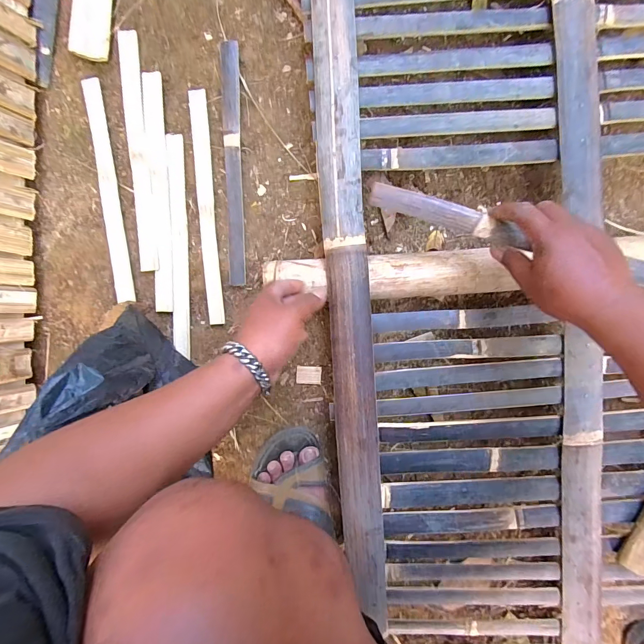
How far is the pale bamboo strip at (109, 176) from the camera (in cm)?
50.0
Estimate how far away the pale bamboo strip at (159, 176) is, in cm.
49.4
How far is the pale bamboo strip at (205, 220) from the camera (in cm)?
49.5
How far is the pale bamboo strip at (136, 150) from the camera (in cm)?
49.4
